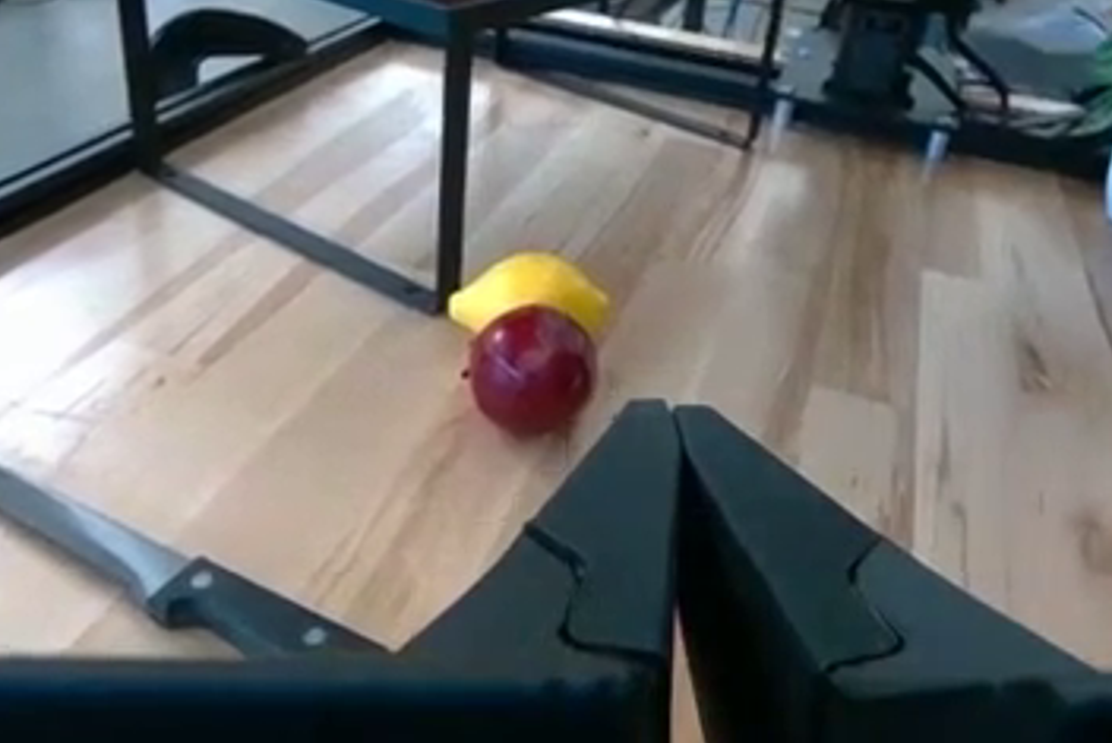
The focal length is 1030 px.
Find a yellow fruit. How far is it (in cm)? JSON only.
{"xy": [535, 279], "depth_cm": 41.7}
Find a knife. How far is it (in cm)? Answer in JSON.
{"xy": [197, 595], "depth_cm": 28.5}
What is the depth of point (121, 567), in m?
0.298
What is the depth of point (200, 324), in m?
0.427
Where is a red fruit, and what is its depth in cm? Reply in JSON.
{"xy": [535, 346], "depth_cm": 37.0}
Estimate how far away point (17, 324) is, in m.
0.411
